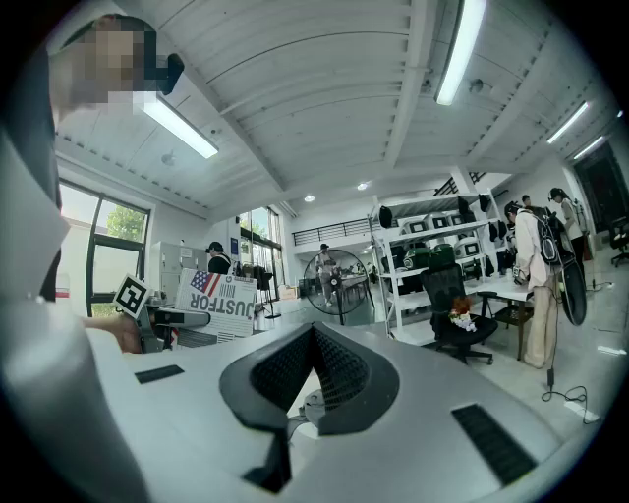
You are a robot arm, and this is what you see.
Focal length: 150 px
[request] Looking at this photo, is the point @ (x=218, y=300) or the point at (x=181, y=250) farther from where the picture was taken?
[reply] point at (x=181, y=250)
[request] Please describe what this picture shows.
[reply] The picture shows a wide fisheye view of a bright indoor workspace, with a gripper in the foreground and people, metal shelving, a large fan and an office chair beyond it.
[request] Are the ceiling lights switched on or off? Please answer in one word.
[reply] On
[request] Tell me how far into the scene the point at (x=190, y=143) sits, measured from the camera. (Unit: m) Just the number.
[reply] 1.07
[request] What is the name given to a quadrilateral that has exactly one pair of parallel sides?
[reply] Such a quadrilateral is called a trapezoid, or a trapezium in British English.
